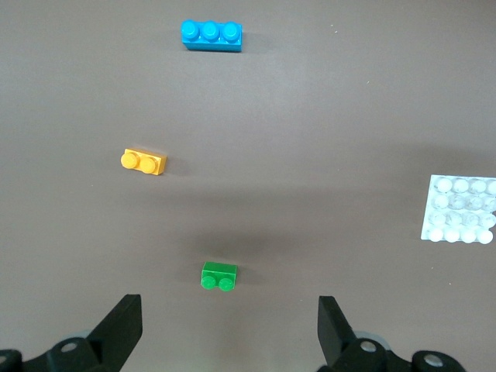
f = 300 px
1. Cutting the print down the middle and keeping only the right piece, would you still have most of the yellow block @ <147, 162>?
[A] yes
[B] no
B
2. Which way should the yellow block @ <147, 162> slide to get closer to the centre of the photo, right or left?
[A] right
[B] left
A
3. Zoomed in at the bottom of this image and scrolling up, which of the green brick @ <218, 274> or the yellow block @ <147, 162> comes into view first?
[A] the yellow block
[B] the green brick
B
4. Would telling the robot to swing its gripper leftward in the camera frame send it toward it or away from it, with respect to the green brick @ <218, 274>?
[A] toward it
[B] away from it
A
